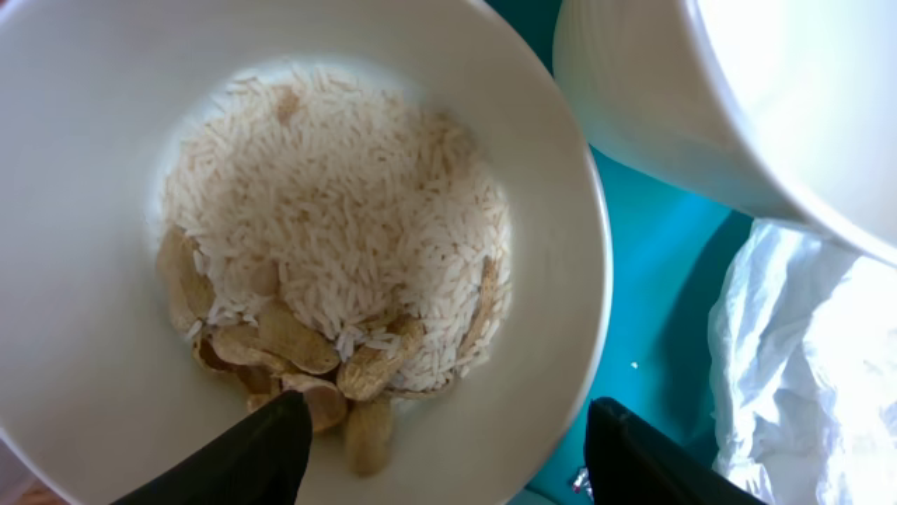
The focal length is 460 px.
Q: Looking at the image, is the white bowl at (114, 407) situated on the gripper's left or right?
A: Left
